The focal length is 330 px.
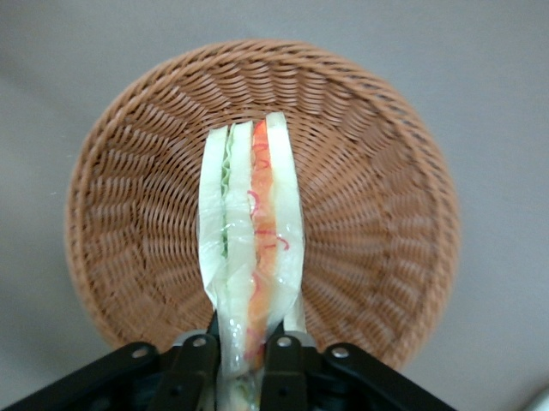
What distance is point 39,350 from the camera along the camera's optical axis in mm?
335

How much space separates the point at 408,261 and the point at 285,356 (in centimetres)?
18.8

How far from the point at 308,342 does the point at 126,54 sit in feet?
0.90

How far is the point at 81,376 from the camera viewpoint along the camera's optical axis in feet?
0.32

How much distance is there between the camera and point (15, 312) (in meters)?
0.33

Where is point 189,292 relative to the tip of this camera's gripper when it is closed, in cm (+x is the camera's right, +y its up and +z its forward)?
(-6.7, -2.2, 13.6)

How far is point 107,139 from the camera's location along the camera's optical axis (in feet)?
0.78

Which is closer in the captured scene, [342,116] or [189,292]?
[342,116]

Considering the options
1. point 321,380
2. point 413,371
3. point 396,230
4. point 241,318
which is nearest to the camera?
point 321,380

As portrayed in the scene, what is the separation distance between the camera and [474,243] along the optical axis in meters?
0.30

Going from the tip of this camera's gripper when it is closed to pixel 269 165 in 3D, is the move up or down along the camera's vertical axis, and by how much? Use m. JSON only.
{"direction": "up", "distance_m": 0.074}

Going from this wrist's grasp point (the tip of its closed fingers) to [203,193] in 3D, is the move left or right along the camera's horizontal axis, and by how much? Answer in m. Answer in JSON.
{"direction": "left", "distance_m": 0.022}

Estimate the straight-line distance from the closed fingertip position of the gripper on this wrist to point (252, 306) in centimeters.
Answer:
3.5

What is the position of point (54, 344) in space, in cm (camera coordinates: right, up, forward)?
(-22.4, -13.6, 33.3)

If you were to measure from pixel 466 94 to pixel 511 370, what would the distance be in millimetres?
265

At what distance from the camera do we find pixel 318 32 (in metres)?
0.27

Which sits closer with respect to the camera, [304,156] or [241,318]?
[241,318]

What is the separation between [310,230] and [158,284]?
145 mm

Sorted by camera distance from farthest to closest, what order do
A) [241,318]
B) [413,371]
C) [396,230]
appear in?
[413,371], [396,230], [241,318]

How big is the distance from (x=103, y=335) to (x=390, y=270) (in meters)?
0.24

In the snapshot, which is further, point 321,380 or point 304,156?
point 304,156

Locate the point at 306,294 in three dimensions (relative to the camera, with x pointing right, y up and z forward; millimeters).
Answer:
(26, -74, 294)

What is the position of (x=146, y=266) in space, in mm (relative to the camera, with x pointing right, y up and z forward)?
(-117, -51, 298)

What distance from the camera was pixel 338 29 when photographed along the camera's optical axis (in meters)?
0.27

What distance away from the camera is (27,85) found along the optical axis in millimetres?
286

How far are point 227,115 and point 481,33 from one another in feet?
0.70

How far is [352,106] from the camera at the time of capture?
0.787 feet
